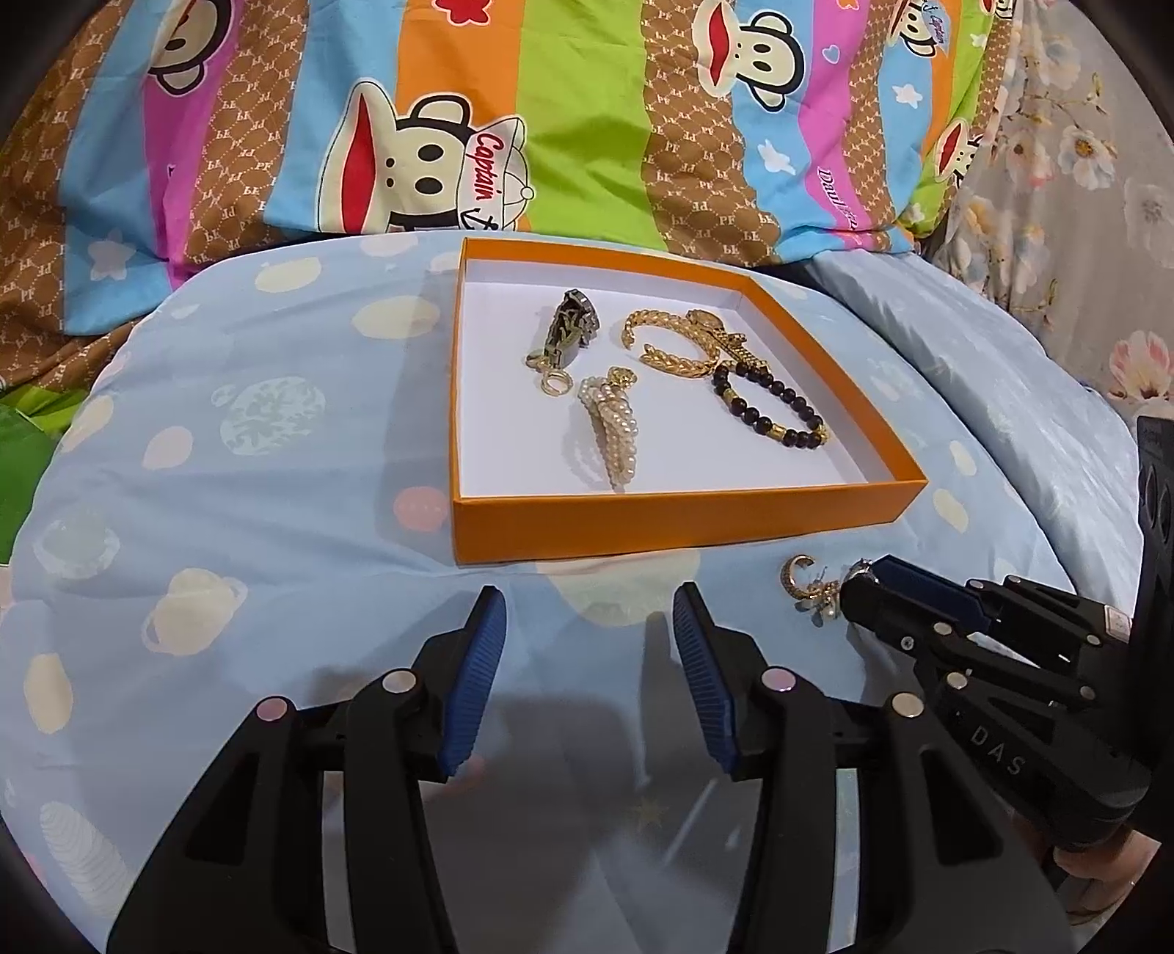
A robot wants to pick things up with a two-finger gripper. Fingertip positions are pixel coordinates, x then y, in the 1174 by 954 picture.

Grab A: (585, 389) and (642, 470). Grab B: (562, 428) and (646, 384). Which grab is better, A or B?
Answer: B

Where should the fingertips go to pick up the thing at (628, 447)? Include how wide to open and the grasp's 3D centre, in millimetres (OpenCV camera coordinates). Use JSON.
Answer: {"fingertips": [[566, 417], [656, 432]], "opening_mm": 39, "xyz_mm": [10, -22, 188]}

